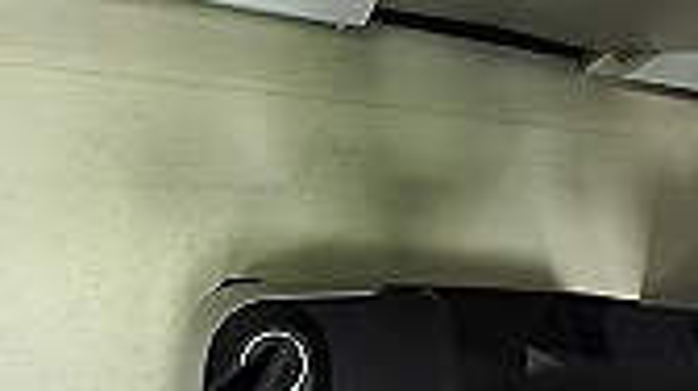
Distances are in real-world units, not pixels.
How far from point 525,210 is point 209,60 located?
69.9cm

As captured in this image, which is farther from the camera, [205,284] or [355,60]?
[355,60]

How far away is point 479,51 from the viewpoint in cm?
88.9

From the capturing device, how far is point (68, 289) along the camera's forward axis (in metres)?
0.534

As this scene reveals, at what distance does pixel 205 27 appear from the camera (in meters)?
0.697

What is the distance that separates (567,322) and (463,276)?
264 mm

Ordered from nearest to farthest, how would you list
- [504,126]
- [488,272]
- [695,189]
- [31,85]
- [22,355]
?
[22,355] → [31,85] → [488,272] → [504,126] → [695,189]

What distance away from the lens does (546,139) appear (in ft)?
2.893

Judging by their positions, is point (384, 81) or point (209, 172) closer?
point (209, 172)

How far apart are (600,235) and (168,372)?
900 mm

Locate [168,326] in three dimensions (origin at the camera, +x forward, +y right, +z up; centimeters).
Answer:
(55.1, -26.4, -19.2)

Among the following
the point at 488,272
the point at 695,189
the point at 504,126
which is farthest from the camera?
the point at 695,189

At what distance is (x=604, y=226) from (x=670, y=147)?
37.6 cm

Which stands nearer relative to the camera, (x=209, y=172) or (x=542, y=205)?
(x=209, y=172)

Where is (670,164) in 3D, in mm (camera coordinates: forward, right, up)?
(996, 852, 83)

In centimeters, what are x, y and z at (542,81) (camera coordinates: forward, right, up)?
(92.8, 47.6, 28.2)

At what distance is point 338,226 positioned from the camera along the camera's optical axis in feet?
2.191

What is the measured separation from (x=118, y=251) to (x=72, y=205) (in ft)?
0.320

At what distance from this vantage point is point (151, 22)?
2.204 feet

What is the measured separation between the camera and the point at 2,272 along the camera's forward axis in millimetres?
520

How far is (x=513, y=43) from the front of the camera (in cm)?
93.1

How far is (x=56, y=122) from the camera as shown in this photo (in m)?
0.588

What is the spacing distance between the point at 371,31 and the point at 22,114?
638mm
